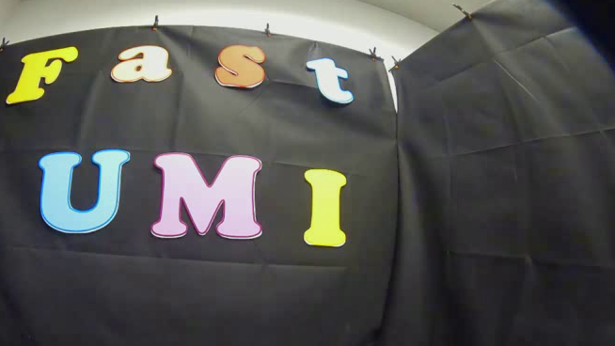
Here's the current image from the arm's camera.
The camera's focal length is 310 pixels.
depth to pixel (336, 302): 97.2 cm
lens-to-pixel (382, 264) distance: 108.4 cm
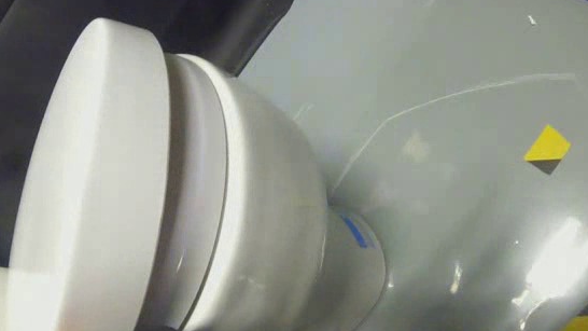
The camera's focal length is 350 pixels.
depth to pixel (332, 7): 70.1 cm
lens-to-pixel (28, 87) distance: 59.5 cm
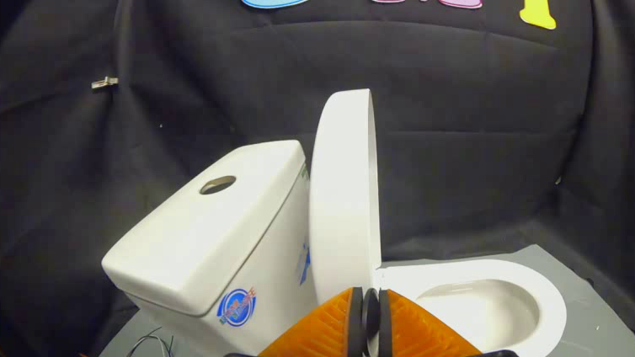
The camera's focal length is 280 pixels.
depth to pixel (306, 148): 87.4 cm
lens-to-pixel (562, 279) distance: 63.3 cm
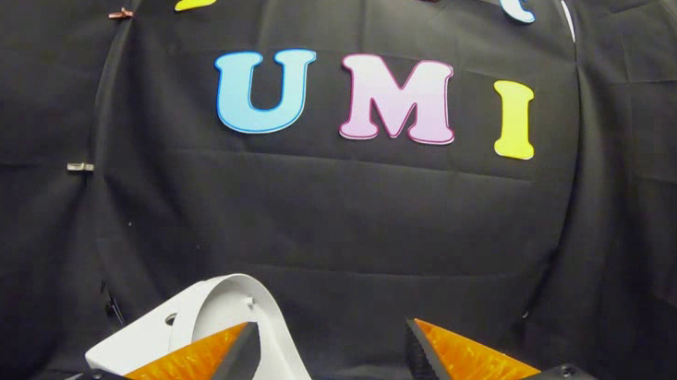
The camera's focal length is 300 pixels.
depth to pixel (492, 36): 87.5 cm
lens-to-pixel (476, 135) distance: 88.3 cm
